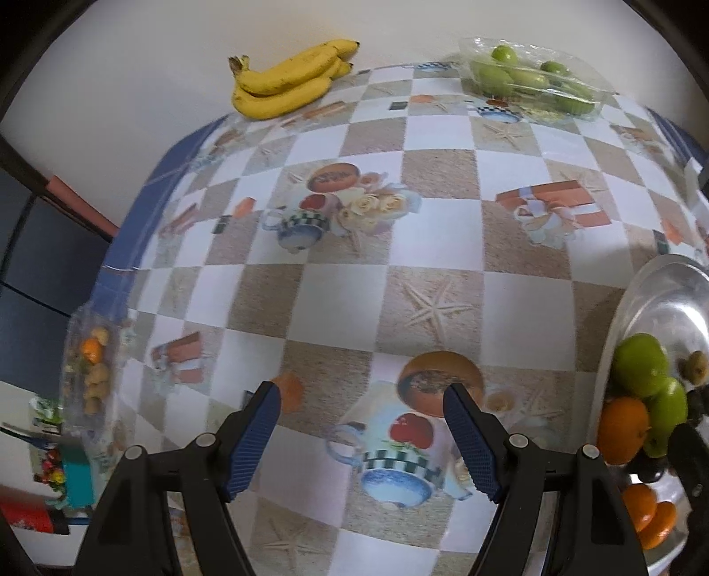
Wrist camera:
- Nearer to camera: point [372, 380], or point [248, 344]? Tell me briefly.
- The closer one is point [372, 380].
- Find how much deeper point [394, 121] is than point [391, 403] in this image. (in inches) Tell me briefly.
- Looks like 3.2 inches.
- Say the depth of point [366, 394]. (in inches) Tell me briefly.
- Around 6.5 inches.
- Estimate how far point [366, 394] lies from point [248, 344] in the physical scene. (in inches) Tell me briefly.
- About 4.1 inches, straight-line.
